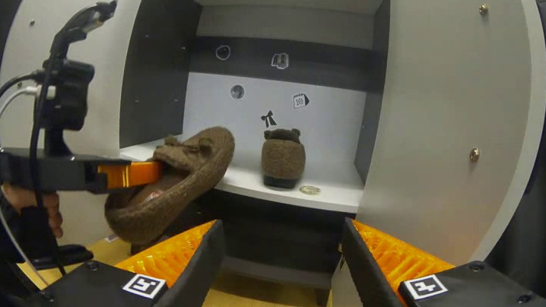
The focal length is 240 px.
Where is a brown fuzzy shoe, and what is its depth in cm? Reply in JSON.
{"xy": [282, 151], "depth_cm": 39.5}
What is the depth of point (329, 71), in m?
0.61
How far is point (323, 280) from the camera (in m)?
0.35
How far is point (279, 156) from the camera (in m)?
0.39
